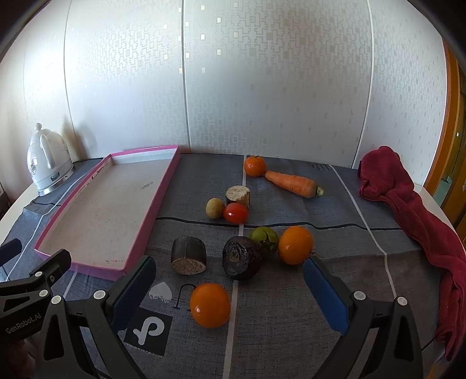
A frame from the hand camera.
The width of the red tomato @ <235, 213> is 3 centimeters.
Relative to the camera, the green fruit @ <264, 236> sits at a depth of 17 centimeters.
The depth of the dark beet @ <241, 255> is 16 centimeters.
